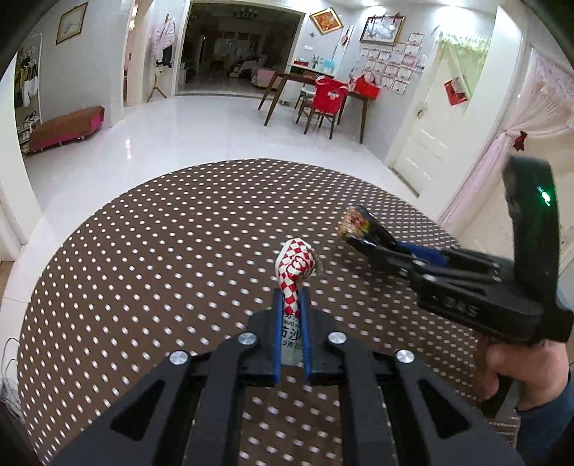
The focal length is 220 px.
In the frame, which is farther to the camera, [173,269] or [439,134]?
[439,134]

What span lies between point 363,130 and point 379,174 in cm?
97.1

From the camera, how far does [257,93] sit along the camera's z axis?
356.9 centimetres

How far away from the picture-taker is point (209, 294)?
0.142m

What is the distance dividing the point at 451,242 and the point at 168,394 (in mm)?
373

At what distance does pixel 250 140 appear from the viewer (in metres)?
2.013

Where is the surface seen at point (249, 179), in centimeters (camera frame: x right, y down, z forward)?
(-4.7, -7.0, 24.7)

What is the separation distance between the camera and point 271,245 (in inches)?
7.32

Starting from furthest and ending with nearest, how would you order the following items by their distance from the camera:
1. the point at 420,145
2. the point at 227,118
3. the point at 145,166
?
the point at 227,118 > the point at 420,145 > the point at 145,166

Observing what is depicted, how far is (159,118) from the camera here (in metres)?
2.101

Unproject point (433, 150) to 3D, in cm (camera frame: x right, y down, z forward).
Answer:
(155.4, -97.3, 188.1)

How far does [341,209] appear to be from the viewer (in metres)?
0.249

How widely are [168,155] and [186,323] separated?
5.976 feet

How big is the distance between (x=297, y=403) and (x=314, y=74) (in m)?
4.369

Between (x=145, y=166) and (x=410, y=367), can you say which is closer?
(x=410, y=367)

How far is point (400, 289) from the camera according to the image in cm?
18.6

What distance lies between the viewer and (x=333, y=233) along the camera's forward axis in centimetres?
21.6
